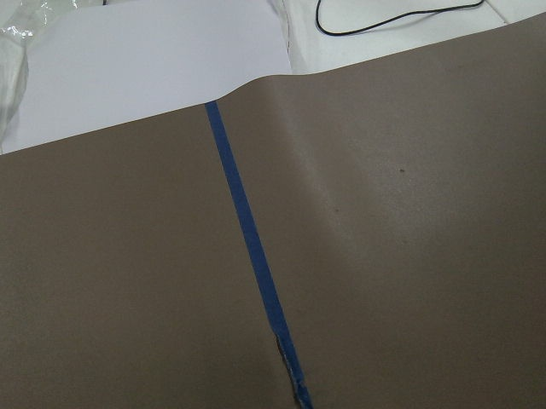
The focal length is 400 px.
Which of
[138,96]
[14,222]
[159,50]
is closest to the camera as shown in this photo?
[14,222]

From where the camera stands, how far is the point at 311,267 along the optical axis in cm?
26.3

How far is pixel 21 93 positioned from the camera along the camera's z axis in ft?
1.629

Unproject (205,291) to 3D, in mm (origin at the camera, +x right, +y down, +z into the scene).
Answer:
(-45, 56, 260)

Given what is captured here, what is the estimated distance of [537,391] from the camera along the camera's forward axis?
220 millimetres

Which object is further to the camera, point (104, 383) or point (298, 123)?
point (298, 123)

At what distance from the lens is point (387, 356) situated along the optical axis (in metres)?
0.234

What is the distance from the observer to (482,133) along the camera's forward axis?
0.309 meters

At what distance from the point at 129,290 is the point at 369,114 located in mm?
227

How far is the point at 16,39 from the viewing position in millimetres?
546

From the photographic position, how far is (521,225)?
269 mm

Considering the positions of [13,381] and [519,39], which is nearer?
[13,381]

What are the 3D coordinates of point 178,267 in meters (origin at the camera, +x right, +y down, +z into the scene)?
(-0.064, 0.042, 0.269)

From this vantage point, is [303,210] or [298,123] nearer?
[303,210]

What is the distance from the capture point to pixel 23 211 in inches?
11.71

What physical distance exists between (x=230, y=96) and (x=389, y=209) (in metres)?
0.164

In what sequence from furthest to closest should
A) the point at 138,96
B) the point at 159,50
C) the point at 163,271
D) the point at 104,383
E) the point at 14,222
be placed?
the point at 159,50 > the point at 138,96 > the point at 14,222 > the point at 163,271 > the point at 104,383

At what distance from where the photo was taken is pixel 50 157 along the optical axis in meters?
0.320

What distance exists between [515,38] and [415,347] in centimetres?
29.9

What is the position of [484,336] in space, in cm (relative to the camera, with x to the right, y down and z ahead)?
(12.6, 7.8, 23.6)

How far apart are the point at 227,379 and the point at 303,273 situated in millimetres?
80

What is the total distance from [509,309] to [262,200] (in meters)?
0.174
